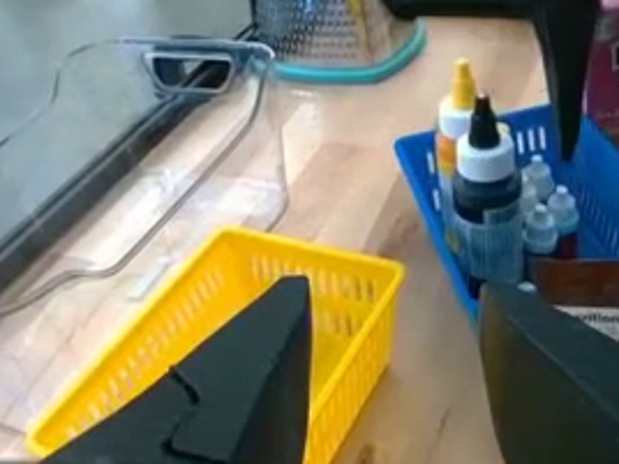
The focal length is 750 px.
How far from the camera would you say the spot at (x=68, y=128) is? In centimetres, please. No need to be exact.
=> 54 centimetres from the camera.
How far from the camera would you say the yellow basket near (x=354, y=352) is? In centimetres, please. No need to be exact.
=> 33 centimetres from the camera.
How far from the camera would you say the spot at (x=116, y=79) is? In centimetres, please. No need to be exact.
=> 54 centimetres from the camera.
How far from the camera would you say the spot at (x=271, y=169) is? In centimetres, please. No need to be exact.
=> 55 centimetres from the camera.
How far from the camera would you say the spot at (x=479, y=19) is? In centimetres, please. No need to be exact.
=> 68 centimetres from the camera.
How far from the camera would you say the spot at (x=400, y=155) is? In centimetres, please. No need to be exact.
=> 45 centimetres from the camera.
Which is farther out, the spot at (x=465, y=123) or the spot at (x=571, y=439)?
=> The spot at (x=465, y=123) is deeper.
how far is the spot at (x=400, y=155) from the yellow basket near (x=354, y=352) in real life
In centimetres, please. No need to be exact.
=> My estimate is 16 centimetres.
